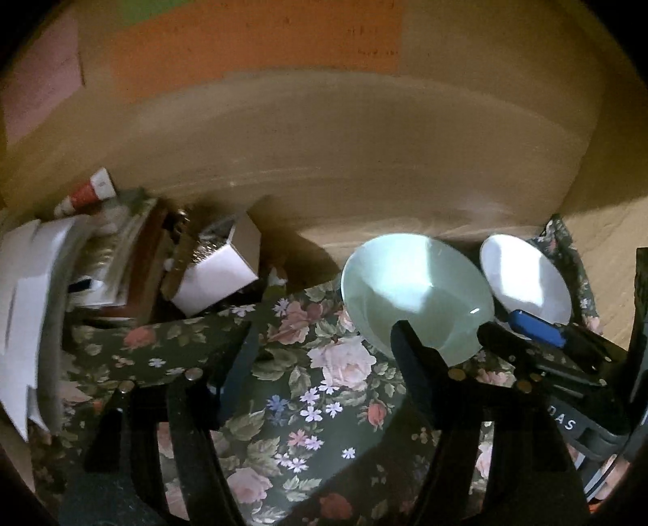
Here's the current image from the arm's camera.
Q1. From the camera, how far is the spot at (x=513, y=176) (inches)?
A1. Approximately 8.2 in.

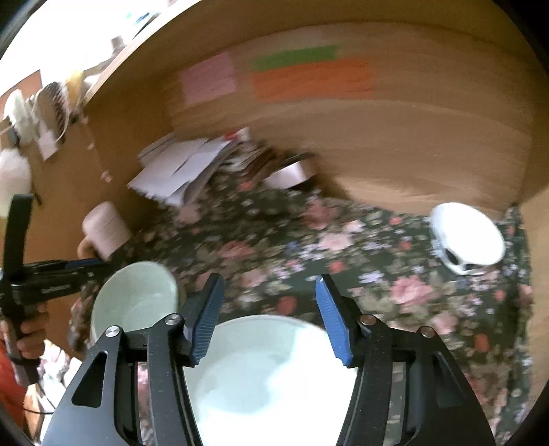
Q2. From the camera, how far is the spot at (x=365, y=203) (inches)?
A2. Approximately 14.6 in.

